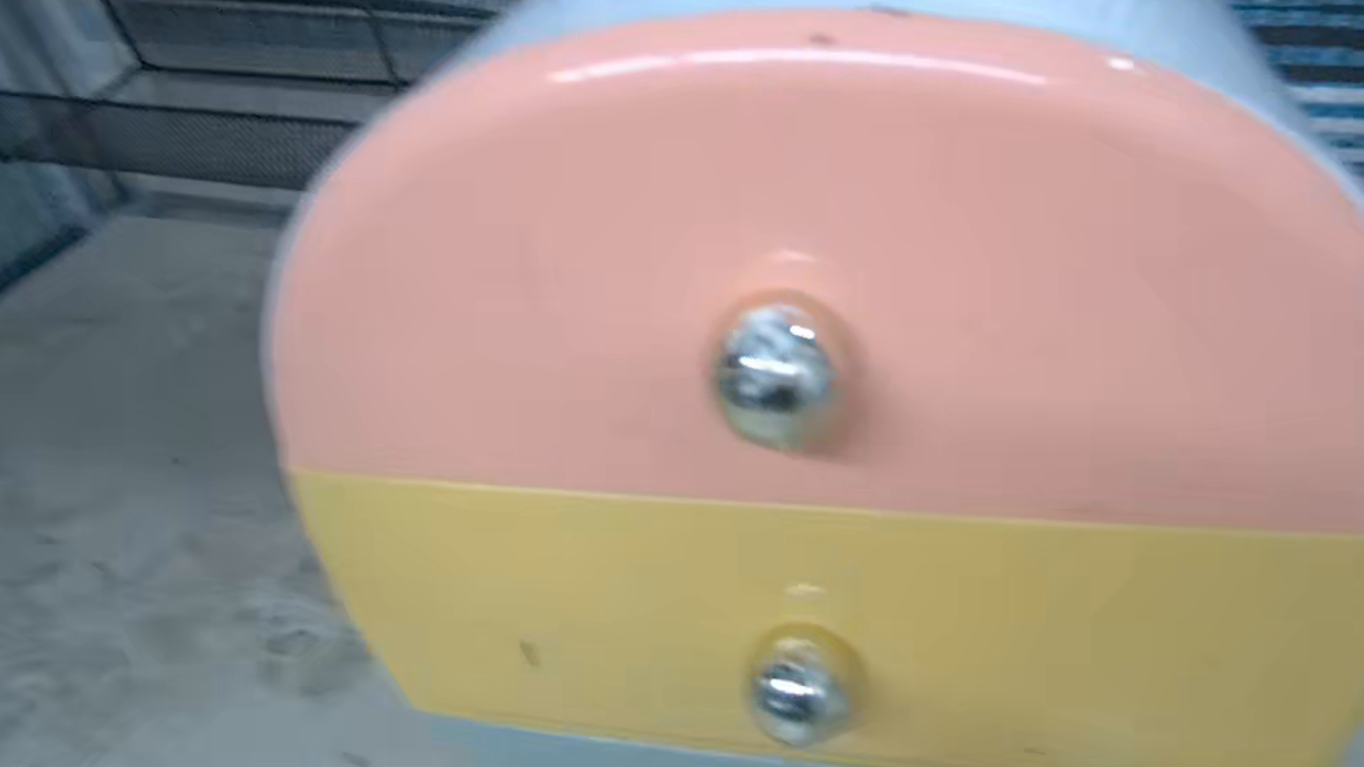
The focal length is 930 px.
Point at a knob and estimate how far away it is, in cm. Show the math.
Position in the image: (777, 373)
Endpoints: (714, 374), (840, 374)
Apparent size = 840 - 714 = 126 px
Actual size ~ 1.7 cm
Depth = focal length * actual size / apparent size = 930 * 1.7 / 126 = 12.5 cm
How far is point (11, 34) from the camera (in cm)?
62.3
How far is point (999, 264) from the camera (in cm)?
12.3
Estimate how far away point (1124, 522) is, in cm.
14.0
